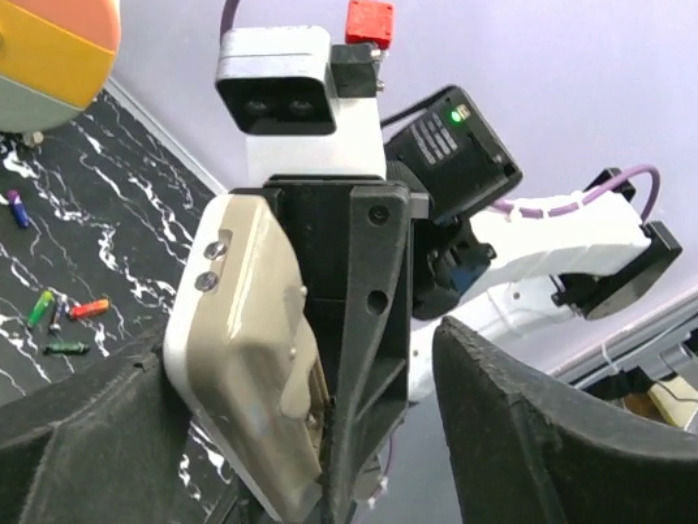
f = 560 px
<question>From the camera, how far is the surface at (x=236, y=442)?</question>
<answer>0.129 m</answer>
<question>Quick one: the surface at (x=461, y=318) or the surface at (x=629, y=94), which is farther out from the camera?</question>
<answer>the surface at (x=629, y=94)</answer>
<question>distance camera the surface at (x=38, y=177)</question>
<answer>0.639 m</answer>
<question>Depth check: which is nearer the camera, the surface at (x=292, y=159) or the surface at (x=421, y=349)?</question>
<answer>the surface at (x=292, y=159)</answer>
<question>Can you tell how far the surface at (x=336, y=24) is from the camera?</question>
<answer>0.762 m</answer>
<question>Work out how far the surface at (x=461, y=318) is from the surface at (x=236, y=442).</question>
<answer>0.481 m</answer>
